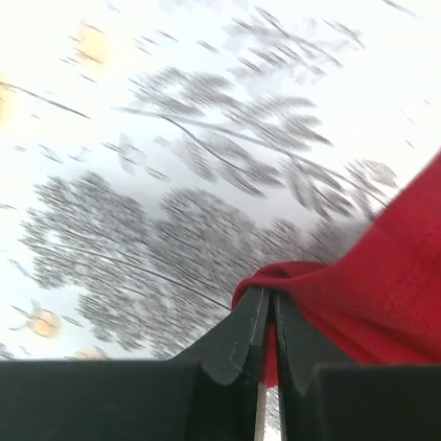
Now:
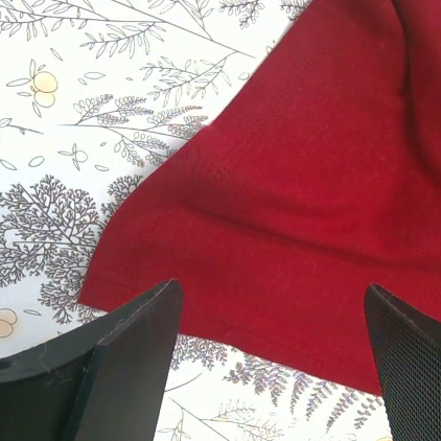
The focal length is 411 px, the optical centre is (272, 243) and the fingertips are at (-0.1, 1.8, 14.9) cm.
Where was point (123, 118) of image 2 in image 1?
[190, 107]
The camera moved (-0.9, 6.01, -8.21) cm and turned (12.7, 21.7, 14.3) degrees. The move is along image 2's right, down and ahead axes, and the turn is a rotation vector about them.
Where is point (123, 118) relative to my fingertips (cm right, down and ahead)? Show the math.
Match in image 1: (190, 107)
Lens distortion: small
Corrected for the turn = (190, 107) rotated by (-12.7, -21.7, -14.3) degrees = (-11, 236)
Disparity in x = -11 - 123 = -134 px
Pixels from centre = -11 - 272 = -283 px
Depth = (focal length · move right - pixels from centre · move ahead) / disparity = (411 · (-0.9) - (-283) · (-8.21)) / (-134) = (-369.9 - 2323.43) / (-134) = -2693.33 / (-134) = 20.1 cm
Right of the camera = (x - centre x) · depth / focal length = (123 - 272) · 20.1 / 411 = -7.3 cm
Down from the camera = (y - centre y) · depth / focal length = (118 - 243) · 20.1 / 411 = -6.1 cm
Offset = (right, down, depth) - fingertips = (-7.3, -6.1, 20.1) - (-0.1, 1.8, 14.9) = (-7.2, -7.9, 5.2) cm
Between the fingers? no
